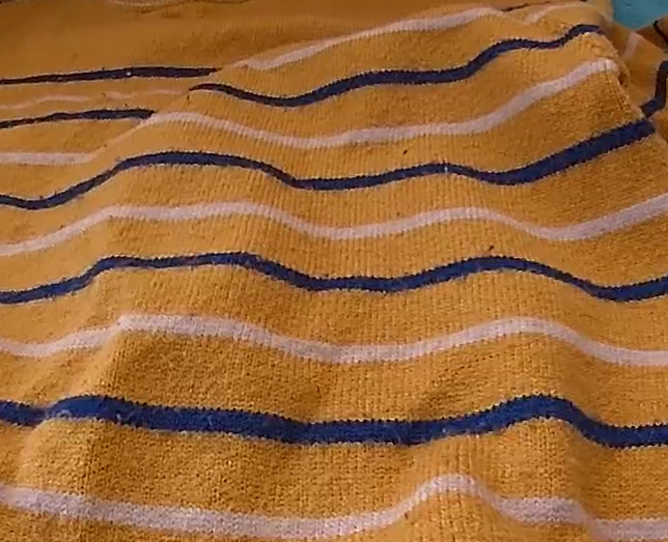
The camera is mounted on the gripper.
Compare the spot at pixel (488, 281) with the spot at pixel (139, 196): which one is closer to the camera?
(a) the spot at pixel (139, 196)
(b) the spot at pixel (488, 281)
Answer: b
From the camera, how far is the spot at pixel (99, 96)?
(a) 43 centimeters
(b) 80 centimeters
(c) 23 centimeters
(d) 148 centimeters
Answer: c
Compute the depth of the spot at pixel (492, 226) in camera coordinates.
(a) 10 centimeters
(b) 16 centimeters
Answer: b
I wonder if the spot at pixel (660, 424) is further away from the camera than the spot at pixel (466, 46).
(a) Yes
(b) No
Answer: b
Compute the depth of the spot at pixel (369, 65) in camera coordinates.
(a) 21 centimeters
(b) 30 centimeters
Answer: a
